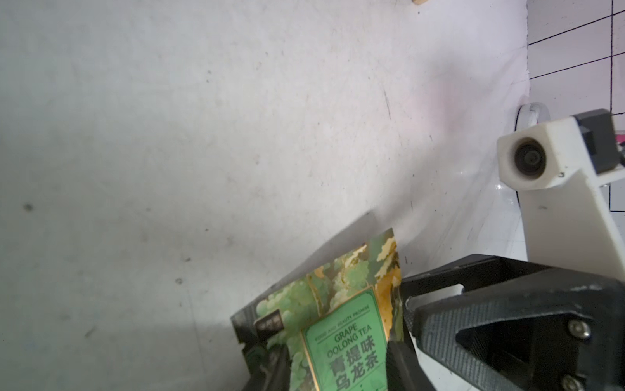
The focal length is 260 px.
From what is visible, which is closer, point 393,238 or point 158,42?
point 158,42

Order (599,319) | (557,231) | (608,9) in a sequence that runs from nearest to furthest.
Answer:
(599,319) < (557,231) < (608,9)

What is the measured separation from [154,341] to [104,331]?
1.1 centimetres

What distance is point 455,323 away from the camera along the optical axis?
0.102 m

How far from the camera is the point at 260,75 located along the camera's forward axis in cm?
9.0

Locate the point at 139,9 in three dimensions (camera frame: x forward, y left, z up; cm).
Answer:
(6.9, 4.2, 4.3)

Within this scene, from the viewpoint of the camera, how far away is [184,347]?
74mm

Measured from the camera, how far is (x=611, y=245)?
0.095 metres

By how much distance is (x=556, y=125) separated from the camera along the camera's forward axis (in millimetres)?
101

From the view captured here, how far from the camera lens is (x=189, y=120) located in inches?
2.99

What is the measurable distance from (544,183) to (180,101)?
13.9 cm

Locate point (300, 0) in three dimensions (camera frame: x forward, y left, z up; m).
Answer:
(0.101, 0.004, 0.068)

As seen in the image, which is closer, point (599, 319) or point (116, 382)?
point (116, 382)

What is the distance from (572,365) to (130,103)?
0.535 feet

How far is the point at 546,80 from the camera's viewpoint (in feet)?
1.421

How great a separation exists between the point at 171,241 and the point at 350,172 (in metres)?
0.075

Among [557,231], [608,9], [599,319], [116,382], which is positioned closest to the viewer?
[116,382]

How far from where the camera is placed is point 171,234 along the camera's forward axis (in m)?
0.073

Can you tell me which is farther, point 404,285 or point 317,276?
point 404,285

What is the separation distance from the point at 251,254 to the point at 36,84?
0.061m

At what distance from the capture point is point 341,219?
114mm

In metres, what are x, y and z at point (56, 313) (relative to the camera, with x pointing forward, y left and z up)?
(0.059, 0.054, -0.024)

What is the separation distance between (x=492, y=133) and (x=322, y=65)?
243 millimetres
